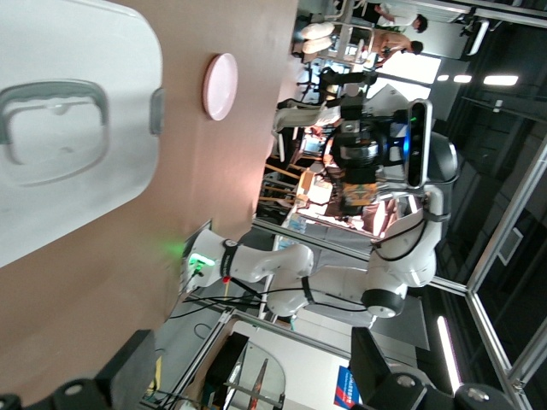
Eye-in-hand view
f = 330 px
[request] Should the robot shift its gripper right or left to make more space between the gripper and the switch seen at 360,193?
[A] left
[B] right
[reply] A
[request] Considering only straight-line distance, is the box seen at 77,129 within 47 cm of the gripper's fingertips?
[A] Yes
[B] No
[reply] A
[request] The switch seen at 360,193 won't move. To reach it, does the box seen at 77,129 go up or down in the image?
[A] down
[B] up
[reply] A
